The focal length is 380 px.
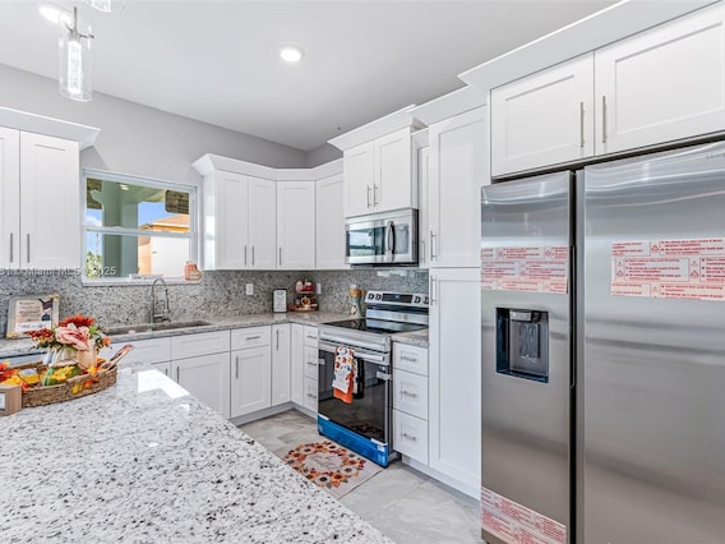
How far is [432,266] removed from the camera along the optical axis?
2437 mm

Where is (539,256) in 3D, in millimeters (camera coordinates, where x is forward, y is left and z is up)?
(1733, -804, 72)

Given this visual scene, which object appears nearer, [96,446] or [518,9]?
[96,446]

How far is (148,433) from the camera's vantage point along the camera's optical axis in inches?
41.4

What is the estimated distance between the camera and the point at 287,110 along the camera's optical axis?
338cm

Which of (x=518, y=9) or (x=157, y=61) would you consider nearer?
(x=518, y=9)

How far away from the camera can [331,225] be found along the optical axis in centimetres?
373

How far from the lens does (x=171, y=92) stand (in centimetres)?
304

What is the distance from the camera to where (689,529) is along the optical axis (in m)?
1.36

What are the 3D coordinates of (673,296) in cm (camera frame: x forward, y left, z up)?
(140, -114, -9)

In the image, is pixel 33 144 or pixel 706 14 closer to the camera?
pixel 706 14

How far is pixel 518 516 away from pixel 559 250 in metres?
1.26

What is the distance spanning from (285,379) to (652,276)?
9.77ft

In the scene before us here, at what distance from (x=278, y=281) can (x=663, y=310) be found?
3486 mm

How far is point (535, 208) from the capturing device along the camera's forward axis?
1.74 meters

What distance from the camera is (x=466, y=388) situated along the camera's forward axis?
7.32 ft

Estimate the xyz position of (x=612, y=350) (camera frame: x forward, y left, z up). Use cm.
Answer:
(154, -101, -32)

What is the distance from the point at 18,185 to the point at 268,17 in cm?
196

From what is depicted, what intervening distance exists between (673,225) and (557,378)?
2.48 ft

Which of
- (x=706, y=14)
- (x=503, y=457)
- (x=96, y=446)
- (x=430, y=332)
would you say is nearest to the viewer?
(x=96, y=446)

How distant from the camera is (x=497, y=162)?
1.94 meters

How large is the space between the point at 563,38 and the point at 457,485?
2432 millimetres

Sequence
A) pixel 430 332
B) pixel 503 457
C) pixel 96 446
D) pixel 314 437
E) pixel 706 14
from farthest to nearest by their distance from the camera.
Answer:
pixel 314 437, pixel 430 332, pixel 503 457, pixel 706 14, pixel 96 446
